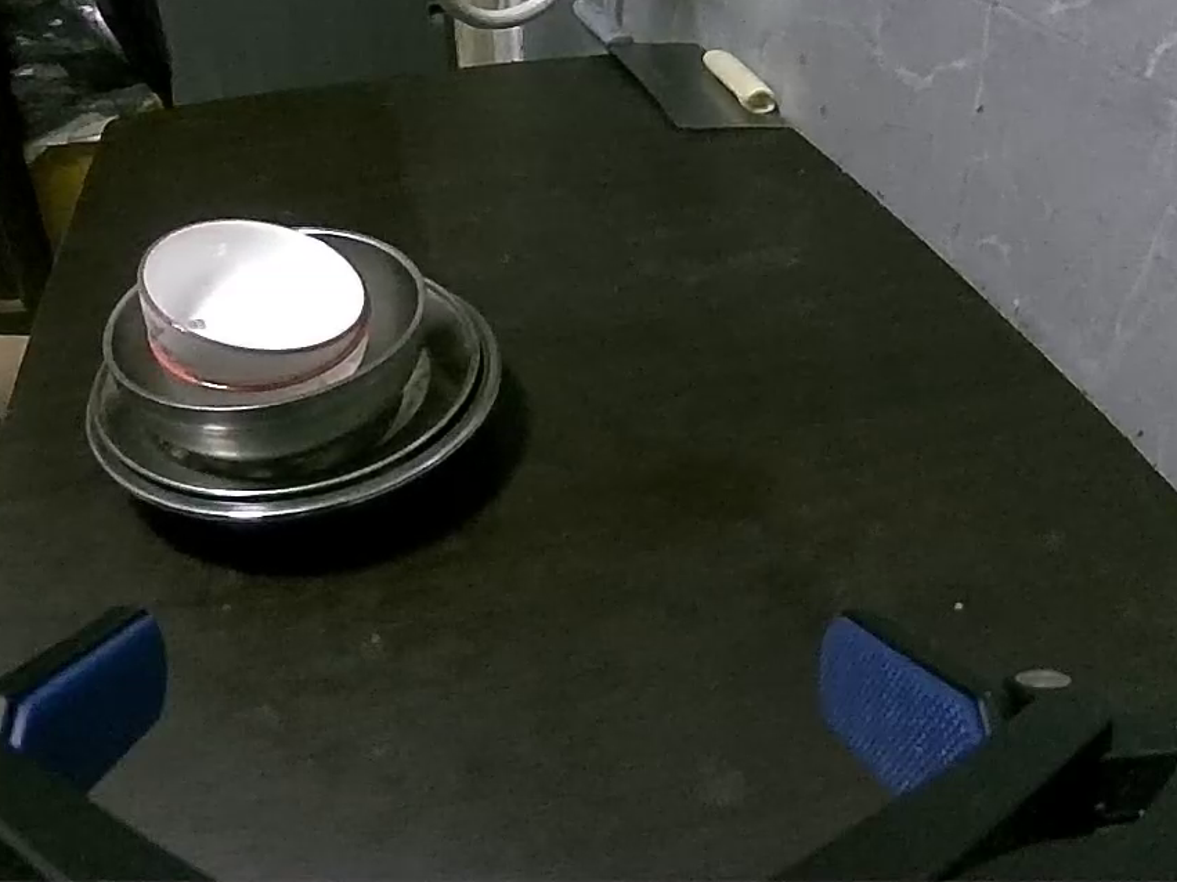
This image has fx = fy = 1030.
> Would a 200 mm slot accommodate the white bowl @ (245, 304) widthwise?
Yes.
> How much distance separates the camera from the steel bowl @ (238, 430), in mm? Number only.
353
